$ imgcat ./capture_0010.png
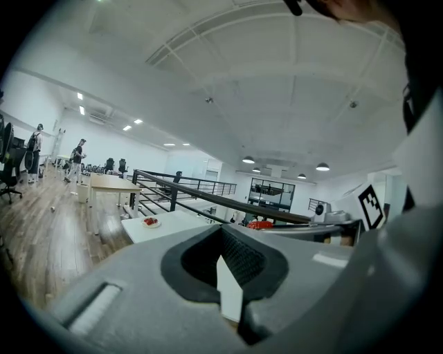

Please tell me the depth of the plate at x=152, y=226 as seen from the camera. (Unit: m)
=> Depth: 0.64m.
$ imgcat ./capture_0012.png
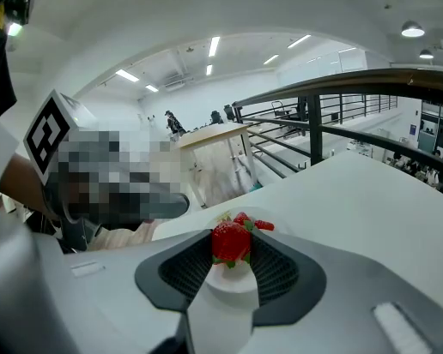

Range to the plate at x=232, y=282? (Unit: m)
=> That's 0.16m.
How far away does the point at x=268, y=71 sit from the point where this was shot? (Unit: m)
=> Close to 4.89m.
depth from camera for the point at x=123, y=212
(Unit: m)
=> Looks like 0.11m.
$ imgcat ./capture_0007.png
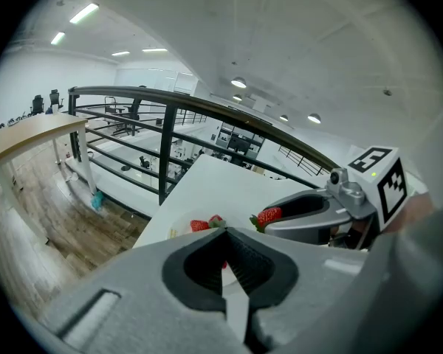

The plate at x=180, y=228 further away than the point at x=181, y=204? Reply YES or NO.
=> NO.
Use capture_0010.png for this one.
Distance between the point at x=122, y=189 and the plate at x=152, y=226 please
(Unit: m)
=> About 1.19m apart.
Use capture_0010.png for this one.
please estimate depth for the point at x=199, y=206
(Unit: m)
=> Approximately 4.24m.
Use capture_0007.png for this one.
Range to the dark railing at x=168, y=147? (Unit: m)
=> Roughly 0.68m.
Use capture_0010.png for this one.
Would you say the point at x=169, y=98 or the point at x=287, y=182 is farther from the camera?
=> The point at x=287, y=182 lies farther out.
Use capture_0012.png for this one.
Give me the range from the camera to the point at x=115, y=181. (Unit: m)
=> Its depth is about 0.10m.
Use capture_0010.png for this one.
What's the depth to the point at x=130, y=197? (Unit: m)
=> Estimated at 2.04m.
